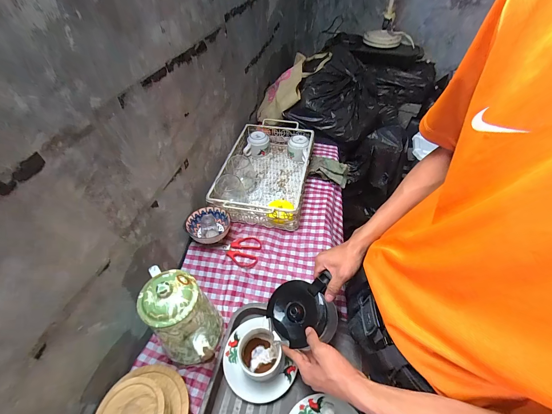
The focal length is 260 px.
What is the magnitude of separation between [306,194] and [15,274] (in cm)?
64.8

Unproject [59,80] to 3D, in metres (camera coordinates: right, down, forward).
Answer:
(-0.253, -0.147, 0.299)

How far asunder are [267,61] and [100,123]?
939mm

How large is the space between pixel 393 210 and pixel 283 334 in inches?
11.66

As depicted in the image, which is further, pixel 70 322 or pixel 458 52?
pixel 458 52

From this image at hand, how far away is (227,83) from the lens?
77.5 cm

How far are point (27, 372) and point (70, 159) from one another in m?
0.273

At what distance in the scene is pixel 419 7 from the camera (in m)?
1.344

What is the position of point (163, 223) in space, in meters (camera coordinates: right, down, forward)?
(-0.247, 0.036, 0.562)

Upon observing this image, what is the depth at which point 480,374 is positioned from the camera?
25.8 cm

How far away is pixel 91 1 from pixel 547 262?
0.539 m

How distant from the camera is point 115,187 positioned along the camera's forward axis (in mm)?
413

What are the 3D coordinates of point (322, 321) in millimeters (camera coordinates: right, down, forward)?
(82, 203, 455)

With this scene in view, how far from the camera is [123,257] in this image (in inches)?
17.89

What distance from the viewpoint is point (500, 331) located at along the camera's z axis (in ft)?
0.777

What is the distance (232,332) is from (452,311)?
1.365 feet

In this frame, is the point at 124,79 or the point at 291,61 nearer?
the point at 124,79

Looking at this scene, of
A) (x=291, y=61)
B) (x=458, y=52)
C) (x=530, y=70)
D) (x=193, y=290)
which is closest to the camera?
(x=530, y=70)

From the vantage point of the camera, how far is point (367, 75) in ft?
3.993

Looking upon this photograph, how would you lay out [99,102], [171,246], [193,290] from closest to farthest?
[99,102] < [193,290] < [171,246]

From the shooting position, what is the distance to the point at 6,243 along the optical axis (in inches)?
10.81

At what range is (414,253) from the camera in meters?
0.327
